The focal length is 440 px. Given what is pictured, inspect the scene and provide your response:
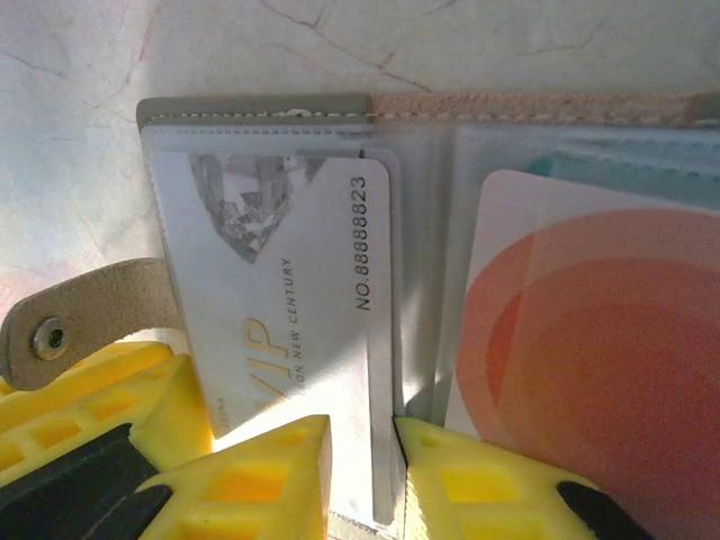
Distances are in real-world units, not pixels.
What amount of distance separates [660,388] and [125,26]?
4.91 inches

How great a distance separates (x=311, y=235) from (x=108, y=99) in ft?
0.234

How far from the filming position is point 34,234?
0.533 ft

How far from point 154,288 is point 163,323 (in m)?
0.011

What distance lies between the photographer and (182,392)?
4.65 inches

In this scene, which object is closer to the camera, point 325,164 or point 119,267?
point 325,164

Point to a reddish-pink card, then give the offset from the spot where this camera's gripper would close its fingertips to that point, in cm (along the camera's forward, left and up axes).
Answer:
(596, 361), offset (-2.8, -3.4, 2.2)

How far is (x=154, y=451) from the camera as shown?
9.9cm

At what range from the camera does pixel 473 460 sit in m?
0.070

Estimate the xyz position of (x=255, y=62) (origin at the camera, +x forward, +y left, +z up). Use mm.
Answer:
(84, 19, 40)

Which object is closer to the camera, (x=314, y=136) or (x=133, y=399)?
(x=314, y=136)

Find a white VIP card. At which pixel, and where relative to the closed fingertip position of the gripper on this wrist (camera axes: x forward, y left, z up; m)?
(281, 293), offset (0.000, 0.017, 0.031)

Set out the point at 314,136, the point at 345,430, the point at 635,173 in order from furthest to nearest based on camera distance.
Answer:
the point at 345,430 → the point at 314,136 → the point at 635,173

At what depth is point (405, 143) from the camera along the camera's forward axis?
0.071 metres

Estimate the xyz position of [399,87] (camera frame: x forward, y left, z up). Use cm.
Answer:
(7.1, -0.7, 3.0)

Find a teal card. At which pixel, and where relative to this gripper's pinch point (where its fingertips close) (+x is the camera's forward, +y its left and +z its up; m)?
(631,168), offset (-0.037, -0.034, 0.048)

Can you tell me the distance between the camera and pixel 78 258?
15.0cm

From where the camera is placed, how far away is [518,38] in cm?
6.0

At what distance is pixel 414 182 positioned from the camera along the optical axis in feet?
0.238

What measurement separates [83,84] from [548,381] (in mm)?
129
